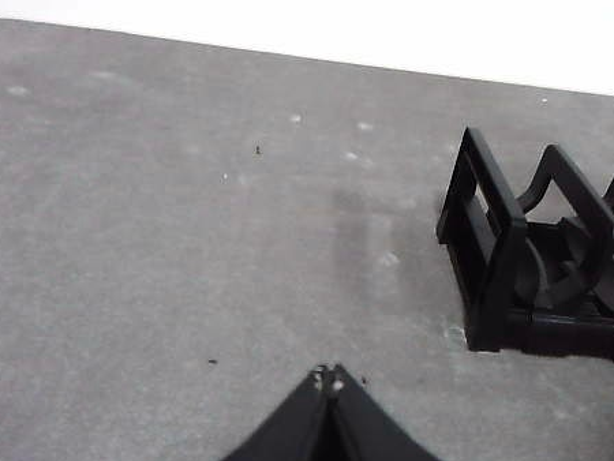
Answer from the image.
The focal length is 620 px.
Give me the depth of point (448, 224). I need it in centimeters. approximately 40.0 cm
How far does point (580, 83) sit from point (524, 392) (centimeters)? approximately 56.5 cm
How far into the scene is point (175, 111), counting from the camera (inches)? approximately 20.9 in
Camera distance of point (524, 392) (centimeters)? approximately 29.4 cm
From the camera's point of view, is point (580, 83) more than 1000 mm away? no
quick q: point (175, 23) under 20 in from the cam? no
